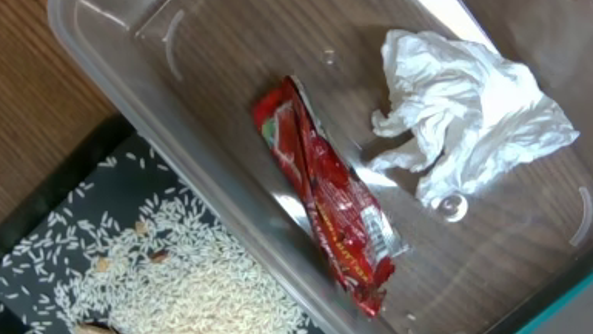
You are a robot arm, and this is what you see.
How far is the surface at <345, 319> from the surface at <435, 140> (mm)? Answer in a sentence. From the surface at <345, 319> to the surface at <435, 140> it is 99 millimetres.
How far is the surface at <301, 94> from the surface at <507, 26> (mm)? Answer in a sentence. From the surface at <301, 94> to the surface at <507, 26> it is 130 millimetres.
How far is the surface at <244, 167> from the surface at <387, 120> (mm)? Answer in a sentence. From the surface at <244, 167> to the surface at <387, 120> it is 87 millimetres.
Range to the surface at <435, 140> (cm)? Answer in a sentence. The distance from the camera to the surface at <435, 140> is 25.5 centimetres.
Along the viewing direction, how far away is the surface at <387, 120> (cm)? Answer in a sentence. Seen from the camera, the surface at <387, 120> lies at a depth of 28.2 centimetres.
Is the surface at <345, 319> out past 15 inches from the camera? Nope
